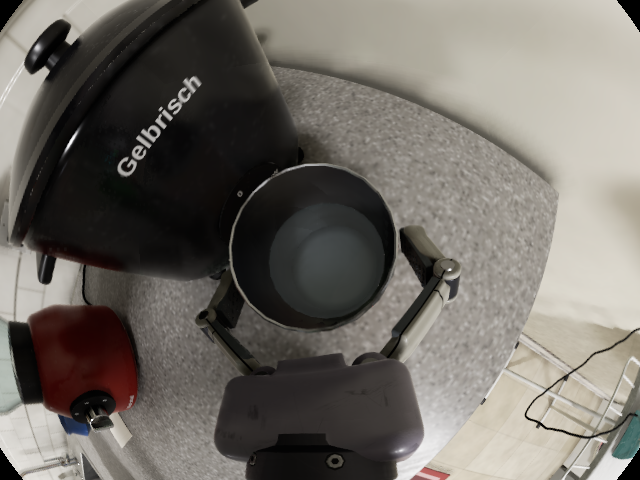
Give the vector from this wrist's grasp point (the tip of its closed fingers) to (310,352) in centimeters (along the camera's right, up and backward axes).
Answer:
(-0.8, -8.8, -5.6)

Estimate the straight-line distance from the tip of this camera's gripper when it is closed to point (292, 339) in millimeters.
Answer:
102

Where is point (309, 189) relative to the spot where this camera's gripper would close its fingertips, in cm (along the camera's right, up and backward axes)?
(-0.6, 3.8, 0.4)

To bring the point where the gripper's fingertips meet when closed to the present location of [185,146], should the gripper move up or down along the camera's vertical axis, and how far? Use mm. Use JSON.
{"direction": "up", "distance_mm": 54}

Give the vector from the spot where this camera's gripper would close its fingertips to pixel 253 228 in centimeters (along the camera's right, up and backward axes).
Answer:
(-3.5, 1.6, 1.1)

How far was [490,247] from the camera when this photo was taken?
175 mm

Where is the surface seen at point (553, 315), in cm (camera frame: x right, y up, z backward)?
(72.3, -23.4, -41.9)

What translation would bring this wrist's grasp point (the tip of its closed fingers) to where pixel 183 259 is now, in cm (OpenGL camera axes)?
(-9.6, -0.3, -1.3)

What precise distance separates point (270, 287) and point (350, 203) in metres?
0.068

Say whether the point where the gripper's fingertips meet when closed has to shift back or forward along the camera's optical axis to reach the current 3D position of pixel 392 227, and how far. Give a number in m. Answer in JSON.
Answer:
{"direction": "back", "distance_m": 0.041}

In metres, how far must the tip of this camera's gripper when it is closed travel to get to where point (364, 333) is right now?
0.094

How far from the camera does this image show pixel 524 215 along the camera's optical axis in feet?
0.566

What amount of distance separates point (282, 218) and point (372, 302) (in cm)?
8.1

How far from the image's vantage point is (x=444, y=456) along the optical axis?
73.0 cm

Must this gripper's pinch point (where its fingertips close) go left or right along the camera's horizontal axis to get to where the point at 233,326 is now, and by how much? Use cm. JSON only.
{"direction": "left", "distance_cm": 4.4}

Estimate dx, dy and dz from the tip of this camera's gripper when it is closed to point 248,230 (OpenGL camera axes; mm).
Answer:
(-36, 15, 15)

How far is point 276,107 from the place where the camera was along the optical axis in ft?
0.477

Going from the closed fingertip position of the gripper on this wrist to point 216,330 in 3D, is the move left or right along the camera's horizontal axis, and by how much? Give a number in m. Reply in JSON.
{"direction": "left", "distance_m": 0.045}

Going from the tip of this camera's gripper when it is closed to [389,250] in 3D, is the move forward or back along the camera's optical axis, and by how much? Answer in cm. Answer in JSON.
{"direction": "back", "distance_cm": 2.6}
